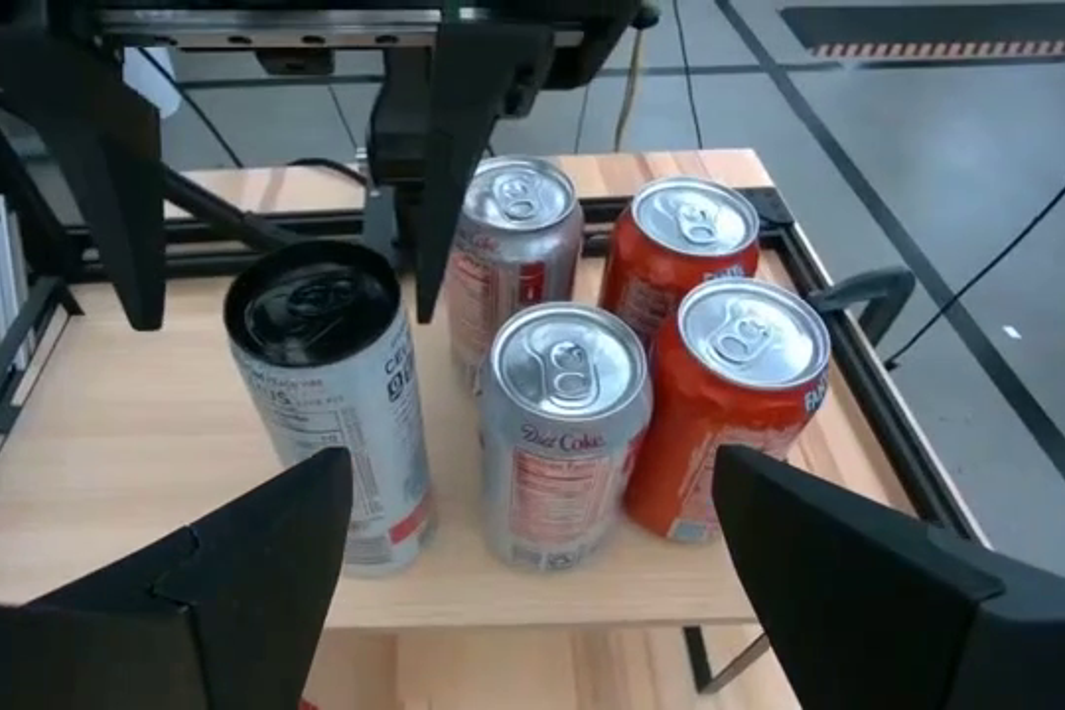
Looking at a see-through print of this image from the printed side, is the silver can at pixel (567, 385) to the left or right of the dark-topped can at pixel (312, 312)?
right
Which of the orange can at pixel (685, 233) or the silver can at pixel (567, 385) leaves more empty space between itself and the top of the image?
the silver can
From the camera's view, the space between the dark-topped can at pixel (312, 312) and the silver can at pixel (567, 385) lies on which side of the silver can at pixel (567, 385), right or left?
left
